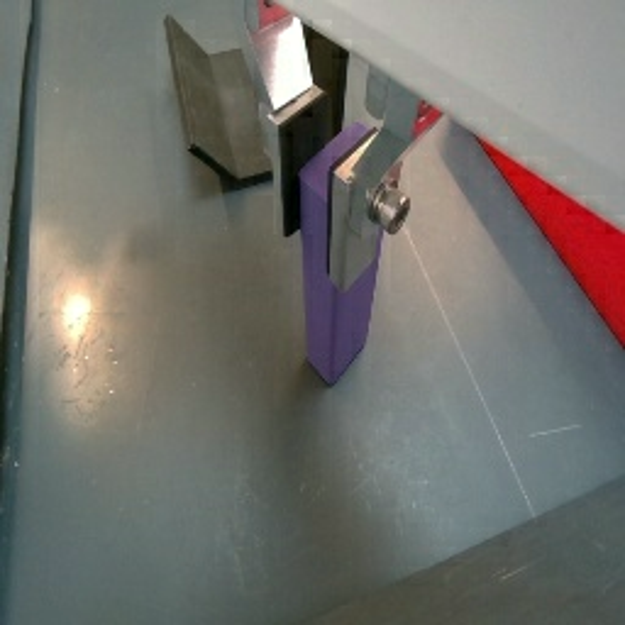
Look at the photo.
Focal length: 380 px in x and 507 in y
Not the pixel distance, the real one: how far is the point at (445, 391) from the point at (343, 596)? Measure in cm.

9.7 cm

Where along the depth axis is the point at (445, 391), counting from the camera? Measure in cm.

21.1 cm

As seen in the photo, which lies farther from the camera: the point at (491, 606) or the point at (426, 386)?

the point at (426, 386)

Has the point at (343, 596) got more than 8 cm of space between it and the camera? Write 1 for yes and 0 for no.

1

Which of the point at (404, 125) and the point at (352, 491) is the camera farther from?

the point at (352, 491)

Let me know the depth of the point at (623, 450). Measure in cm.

19.8 cm

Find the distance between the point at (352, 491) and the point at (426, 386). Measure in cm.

6.1 cm

